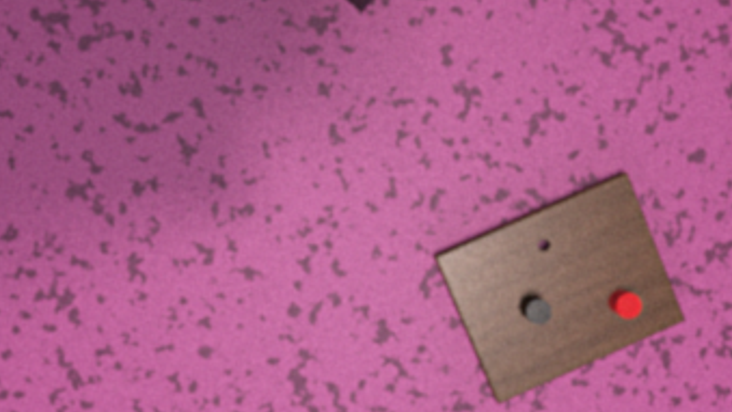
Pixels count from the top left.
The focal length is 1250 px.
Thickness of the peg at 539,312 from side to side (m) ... 0.008
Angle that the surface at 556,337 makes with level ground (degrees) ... 0
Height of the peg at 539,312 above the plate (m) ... 0.014
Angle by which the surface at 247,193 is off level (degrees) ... 0
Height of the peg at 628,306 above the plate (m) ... 0.011
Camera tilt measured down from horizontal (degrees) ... 85
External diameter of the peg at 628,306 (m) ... 0.008
